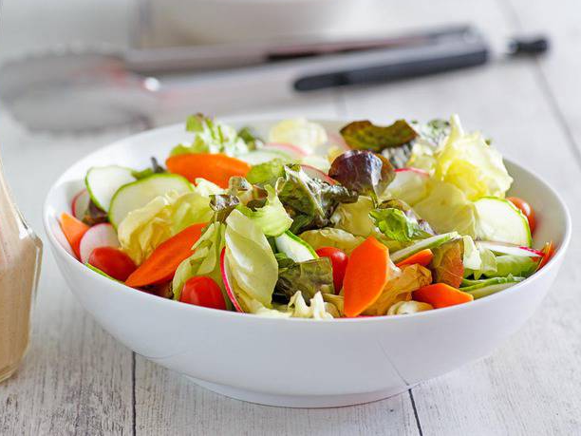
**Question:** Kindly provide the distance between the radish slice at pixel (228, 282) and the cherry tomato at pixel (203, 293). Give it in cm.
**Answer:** Roughly 1.3 cm.

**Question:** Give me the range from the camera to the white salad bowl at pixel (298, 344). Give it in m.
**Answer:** Roughly 0.644 m.

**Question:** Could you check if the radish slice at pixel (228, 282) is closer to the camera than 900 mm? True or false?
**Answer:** True.

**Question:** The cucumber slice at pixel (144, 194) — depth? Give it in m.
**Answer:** Roughly 0.753 m.

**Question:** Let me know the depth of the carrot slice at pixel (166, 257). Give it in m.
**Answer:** Roughly 0.703 m.

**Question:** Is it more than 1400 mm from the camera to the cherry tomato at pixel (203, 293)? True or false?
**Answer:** False.

